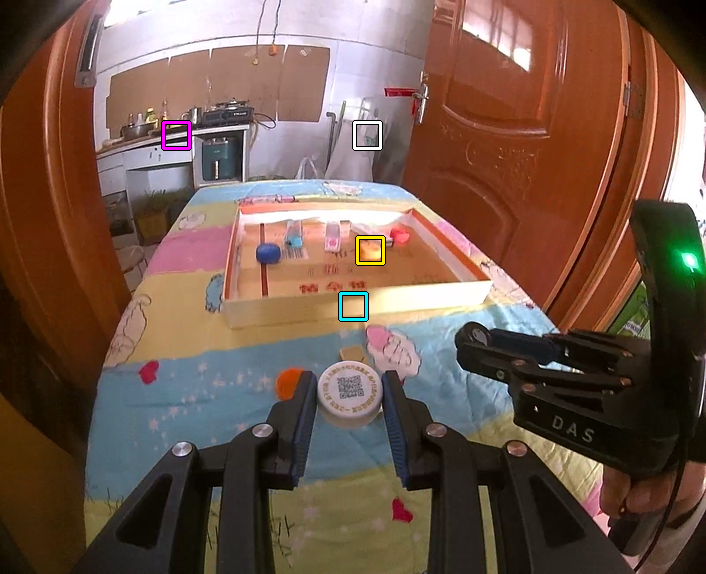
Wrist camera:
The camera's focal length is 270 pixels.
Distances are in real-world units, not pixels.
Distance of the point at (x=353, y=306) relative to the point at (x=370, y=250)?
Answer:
Around 0.111 m.
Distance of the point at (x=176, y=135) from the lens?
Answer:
The camera is 1.070 m from the point at (x=176, y=135).
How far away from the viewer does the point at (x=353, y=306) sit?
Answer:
Approximately 0.258 m.
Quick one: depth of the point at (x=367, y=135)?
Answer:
It's roughly 1.277 m from the lens.
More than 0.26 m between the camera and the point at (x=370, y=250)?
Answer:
Yes
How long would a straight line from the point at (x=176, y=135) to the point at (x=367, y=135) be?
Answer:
That's roughly 1.112 m.
